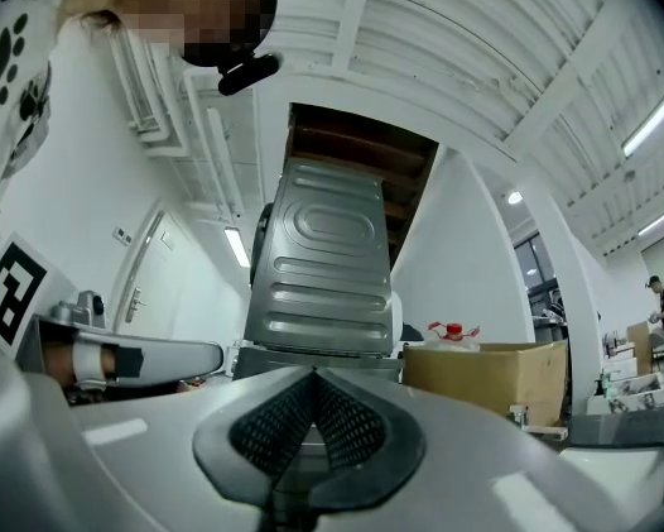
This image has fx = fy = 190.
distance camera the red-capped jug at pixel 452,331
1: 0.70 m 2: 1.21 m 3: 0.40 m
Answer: 1
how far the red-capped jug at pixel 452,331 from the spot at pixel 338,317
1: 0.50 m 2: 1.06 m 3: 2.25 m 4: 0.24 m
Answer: 1
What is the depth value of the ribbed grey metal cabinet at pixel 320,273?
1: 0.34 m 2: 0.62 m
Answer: 2
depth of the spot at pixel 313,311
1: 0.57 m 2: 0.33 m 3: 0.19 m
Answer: 1
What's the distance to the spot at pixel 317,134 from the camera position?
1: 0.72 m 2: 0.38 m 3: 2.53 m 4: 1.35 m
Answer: 4
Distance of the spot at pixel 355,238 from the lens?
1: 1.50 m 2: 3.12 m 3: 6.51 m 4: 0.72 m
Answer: 4
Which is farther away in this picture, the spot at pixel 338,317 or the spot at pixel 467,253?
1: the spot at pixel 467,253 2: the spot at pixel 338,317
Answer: 1
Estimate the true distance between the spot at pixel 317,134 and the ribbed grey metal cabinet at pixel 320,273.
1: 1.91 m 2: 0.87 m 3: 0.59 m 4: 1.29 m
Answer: 4
